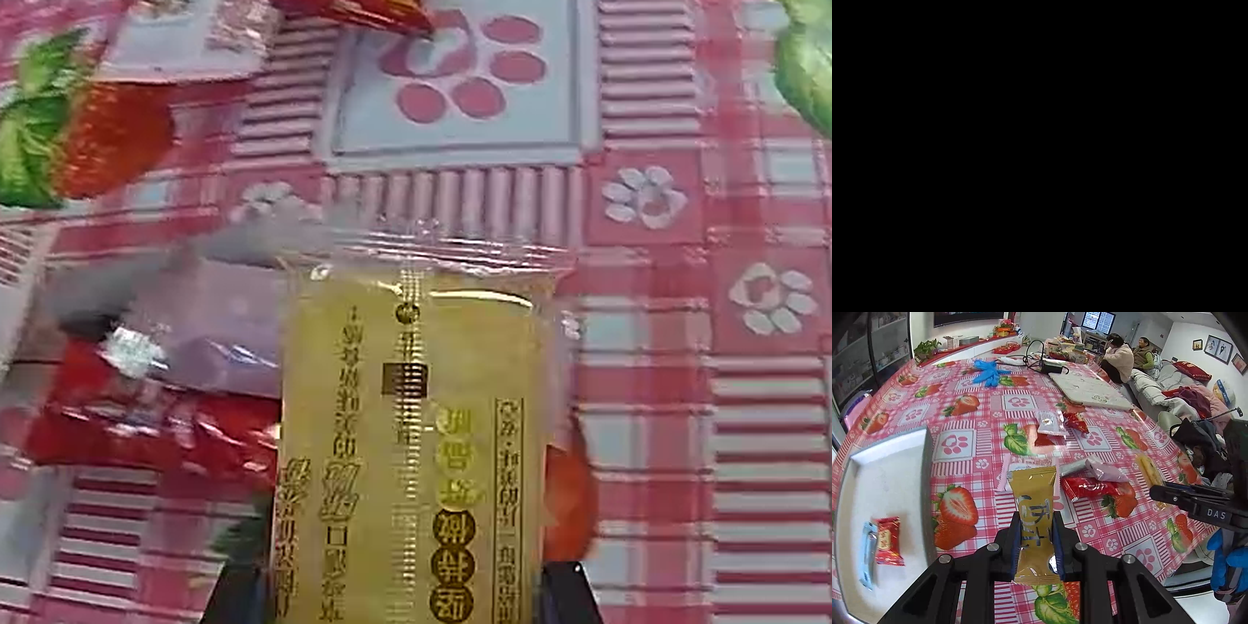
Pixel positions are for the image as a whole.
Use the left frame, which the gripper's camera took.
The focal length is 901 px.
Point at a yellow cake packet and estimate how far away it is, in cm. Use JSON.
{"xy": [416, 511], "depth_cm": 11.7}
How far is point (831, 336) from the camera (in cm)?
18.0
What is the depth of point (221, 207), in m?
0.238
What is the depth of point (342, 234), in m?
0.217
